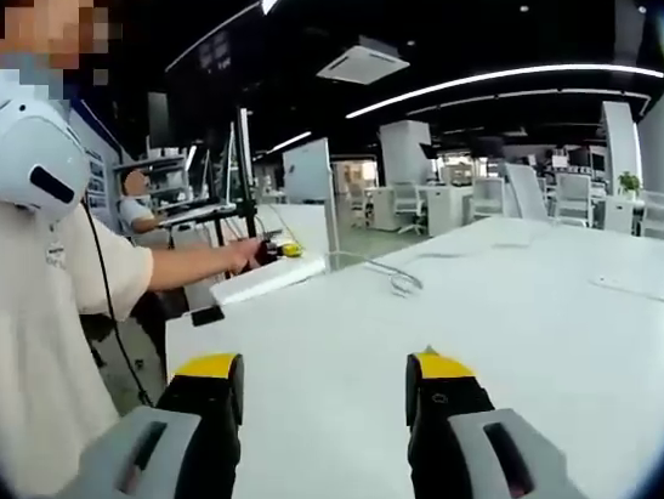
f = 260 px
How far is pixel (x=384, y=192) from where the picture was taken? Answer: Approximately 4.141 metres.
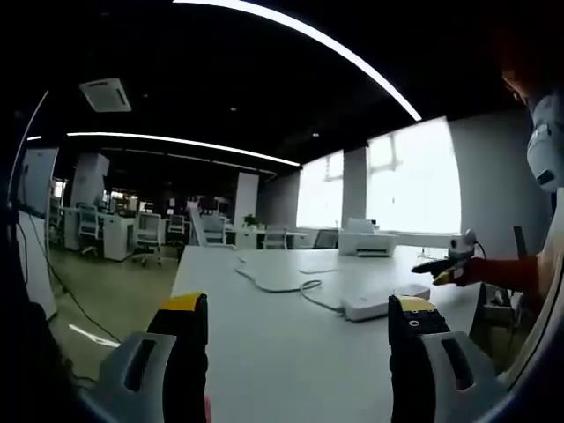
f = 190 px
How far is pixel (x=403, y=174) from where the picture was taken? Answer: Approximately 2.629 metres.
